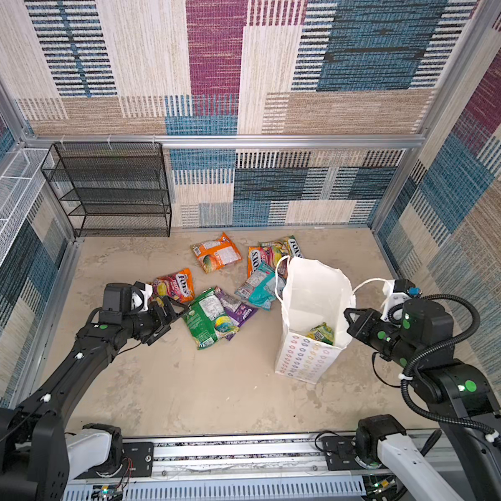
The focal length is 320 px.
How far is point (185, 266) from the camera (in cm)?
114.5
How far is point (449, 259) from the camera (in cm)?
90.0
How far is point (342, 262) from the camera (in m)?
1.137
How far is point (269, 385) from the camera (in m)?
0.866
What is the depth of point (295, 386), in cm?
86.0
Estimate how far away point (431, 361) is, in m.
0.496
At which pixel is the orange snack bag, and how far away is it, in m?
(215, 254), 1.117 m
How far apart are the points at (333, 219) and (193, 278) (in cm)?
62.4
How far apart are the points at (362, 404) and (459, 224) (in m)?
0.549
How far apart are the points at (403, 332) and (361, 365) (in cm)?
42.5
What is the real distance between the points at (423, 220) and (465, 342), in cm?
38.5
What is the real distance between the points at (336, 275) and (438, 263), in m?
0.411
